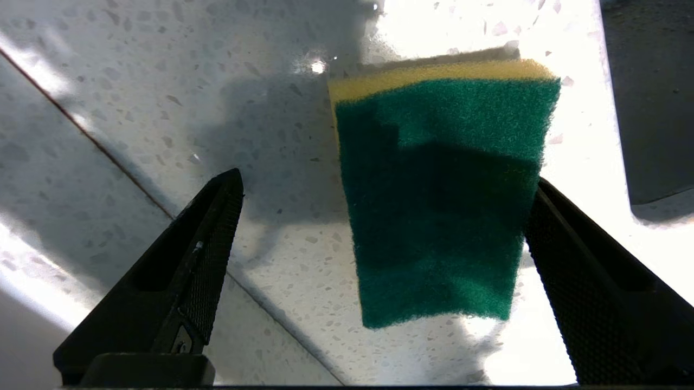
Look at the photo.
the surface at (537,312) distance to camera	6.4in
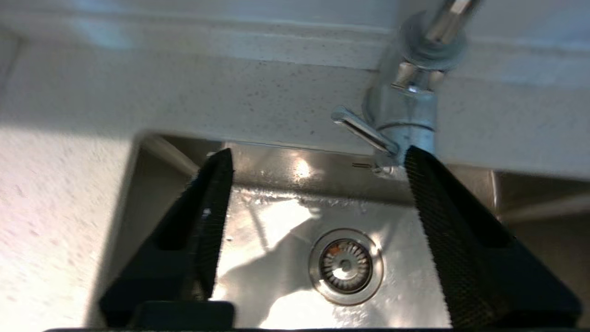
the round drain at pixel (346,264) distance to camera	19.9in
